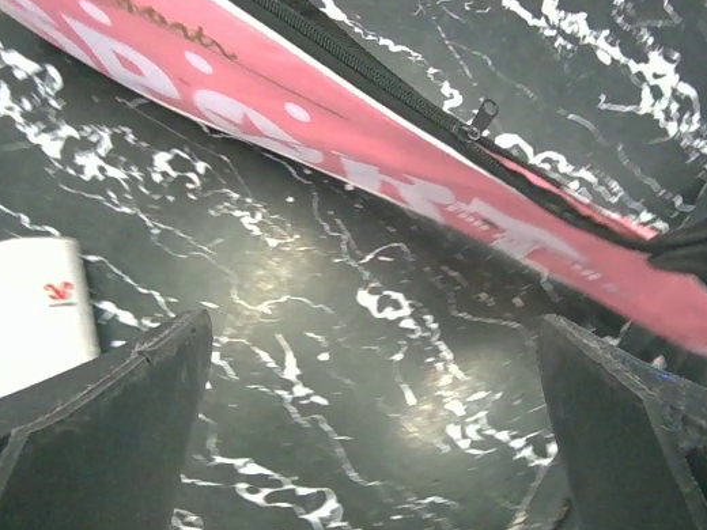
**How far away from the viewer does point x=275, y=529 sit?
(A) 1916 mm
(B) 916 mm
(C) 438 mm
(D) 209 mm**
C

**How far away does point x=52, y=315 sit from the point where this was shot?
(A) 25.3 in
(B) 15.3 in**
B

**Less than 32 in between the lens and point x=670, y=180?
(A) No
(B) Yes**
B

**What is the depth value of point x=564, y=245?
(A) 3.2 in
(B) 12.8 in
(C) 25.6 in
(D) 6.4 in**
B

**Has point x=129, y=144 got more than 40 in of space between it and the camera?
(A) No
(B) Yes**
A

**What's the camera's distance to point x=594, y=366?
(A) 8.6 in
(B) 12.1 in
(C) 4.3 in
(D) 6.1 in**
C

